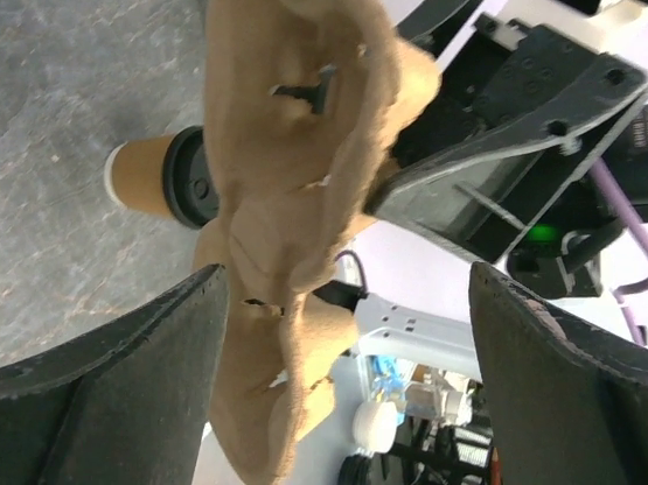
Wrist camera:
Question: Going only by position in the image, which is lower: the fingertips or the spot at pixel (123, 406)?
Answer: the spot at pixel (123, 406)

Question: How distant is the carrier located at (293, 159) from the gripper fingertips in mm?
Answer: 68

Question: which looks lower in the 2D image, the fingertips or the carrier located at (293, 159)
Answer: the fingertips

